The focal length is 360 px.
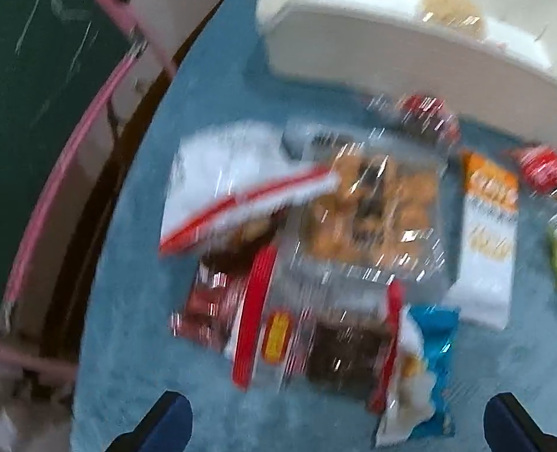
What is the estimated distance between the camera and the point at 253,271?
0.578 ft

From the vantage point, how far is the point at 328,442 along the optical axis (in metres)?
0.18

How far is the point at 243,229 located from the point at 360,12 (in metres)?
0.16

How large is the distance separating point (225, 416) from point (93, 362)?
97 mm

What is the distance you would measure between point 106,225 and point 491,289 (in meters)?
1.05

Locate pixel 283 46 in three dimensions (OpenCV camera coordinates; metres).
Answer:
(-0.001, -0.141, 0.257)

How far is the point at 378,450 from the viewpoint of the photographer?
0.17m

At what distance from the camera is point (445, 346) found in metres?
0.18

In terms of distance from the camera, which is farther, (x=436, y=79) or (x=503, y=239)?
(x=436, y=79)

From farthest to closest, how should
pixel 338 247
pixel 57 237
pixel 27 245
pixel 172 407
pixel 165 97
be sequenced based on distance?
1. pixel 57 237
2. pixel 27 245
3. pixel 165 97
4. pixel 338 247
5. pixel 172 407

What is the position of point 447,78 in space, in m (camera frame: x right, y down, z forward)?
(0.121, -0.118, 0.238)

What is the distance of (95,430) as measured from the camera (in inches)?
7.27

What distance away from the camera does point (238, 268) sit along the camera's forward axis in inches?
8.18

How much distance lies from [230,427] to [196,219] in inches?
4.64

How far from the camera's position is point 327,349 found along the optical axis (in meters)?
0.17

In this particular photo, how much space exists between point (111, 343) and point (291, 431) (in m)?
0.13

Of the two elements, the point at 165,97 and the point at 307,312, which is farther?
the point at 165,97

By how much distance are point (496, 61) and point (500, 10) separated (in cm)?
24.9

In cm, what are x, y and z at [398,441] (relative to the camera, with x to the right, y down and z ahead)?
(6.6, 12.0, 16.9)

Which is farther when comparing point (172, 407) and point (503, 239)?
point (503, 239)

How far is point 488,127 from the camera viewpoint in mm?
268

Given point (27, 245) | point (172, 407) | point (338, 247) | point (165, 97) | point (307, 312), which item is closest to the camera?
point (172, 407)

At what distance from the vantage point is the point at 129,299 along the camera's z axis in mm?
220
